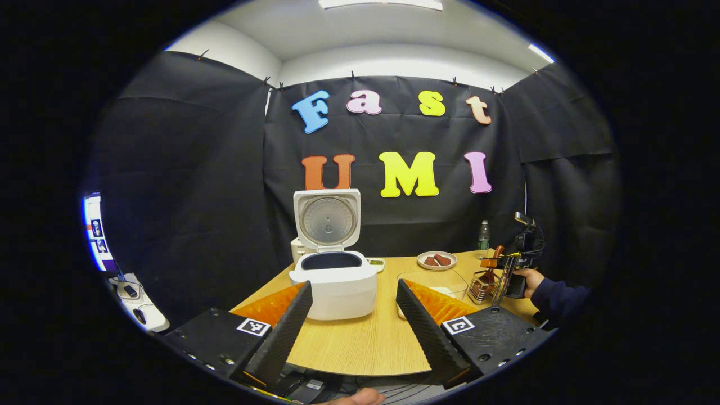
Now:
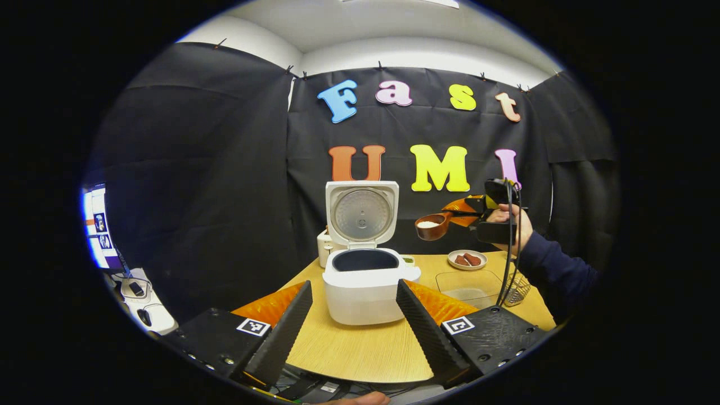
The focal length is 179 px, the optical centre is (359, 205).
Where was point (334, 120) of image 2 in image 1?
[307, 131]
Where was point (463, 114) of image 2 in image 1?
[432, 120]
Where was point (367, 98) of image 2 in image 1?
[339, 107]
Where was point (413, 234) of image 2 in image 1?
[383, 238]
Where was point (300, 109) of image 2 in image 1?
[275, 120]
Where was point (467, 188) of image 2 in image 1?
[436, 192]
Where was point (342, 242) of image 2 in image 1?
[312, 246]
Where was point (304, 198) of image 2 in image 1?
[279, 207]
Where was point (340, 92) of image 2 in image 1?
[313, 103]
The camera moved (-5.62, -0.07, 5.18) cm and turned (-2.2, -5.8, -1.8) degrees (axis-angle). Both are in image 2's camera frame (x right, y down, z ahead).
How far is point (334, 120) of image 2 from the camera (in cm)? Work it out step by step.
In image 1: (307, 131)
Lens distortion: too large to triangulate
Depth by eye ≈ 94.8 cm
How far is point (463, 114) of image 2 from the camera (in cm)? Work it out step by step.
In image 1: (432, 120)
Lens distortion: too large to triangulate
Depth by eye ≈ 79.3 cm
